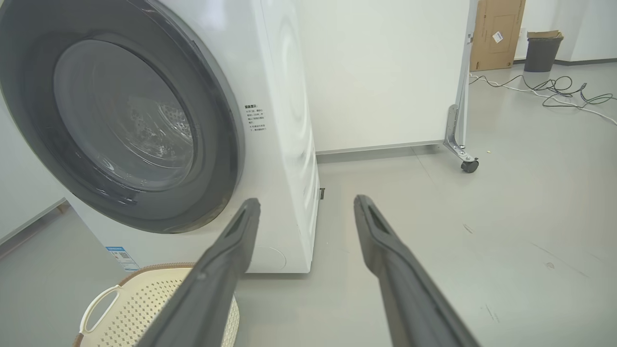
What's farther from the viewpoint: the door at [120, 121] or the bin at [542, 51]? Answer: the bin
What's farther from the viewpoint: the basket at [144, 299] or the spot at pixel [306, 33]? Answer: the spot at pixel [306, 33]
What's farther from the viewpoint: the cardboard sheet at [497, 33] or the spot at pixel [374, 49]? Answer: the cardboard sheet at [497, 33]
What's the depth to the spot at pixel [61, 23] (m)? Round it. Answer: ~0.36 m
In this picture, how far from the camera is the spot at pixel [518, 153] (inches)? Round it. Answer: ~40 in
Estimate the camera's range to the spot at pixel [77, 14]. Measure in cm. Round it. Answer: ~34 cm
